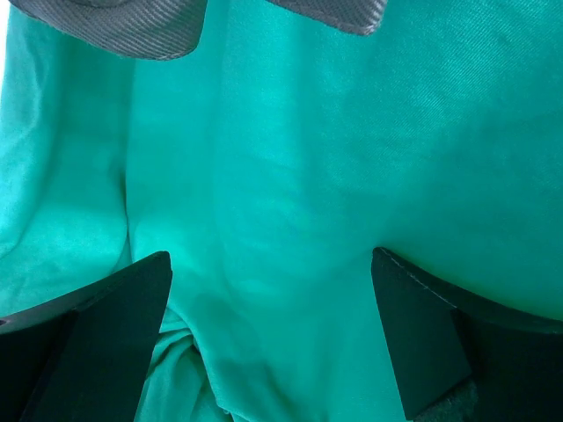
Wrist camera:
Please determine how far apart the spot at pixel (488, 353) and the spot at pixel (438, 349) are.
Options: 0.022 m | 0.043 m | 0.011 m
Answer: 0.022 m
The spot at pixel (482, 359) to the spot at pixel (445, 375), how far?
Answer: 0.019 m
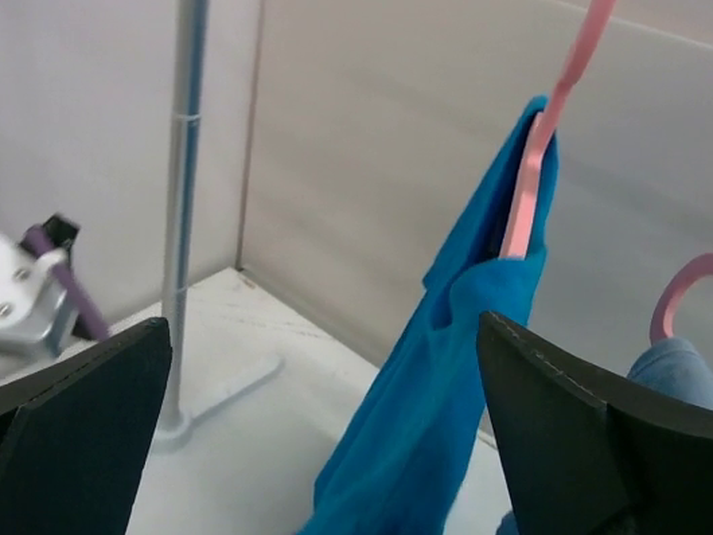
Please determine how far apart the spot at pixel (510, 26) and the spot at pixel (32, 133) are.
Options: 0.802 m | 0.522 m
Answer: 0.522 m
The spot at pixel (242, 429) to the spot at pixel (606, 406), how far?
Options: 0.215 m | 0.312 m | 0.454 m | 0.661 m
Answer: 0.661 m
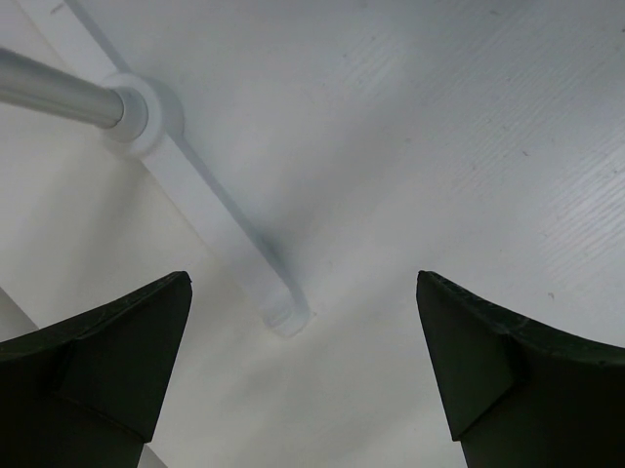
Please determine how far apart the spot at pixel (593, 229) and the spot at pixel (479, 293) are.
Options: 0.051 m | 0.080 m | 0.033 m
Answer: 0.080 m
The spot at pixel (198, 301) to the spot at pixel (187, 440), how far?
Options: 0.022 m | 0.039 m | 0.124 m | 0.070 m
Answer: 0.124 m
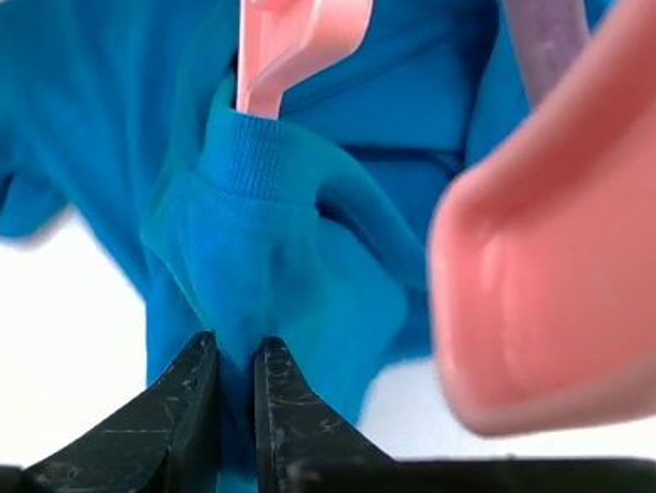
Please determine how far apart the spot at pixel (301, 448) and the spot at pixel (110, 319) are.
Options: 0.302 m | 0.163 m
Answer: 0.302 m
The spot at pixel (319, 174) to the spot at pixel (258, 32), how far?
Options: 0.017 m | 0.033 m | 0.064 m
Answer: 0.033 m
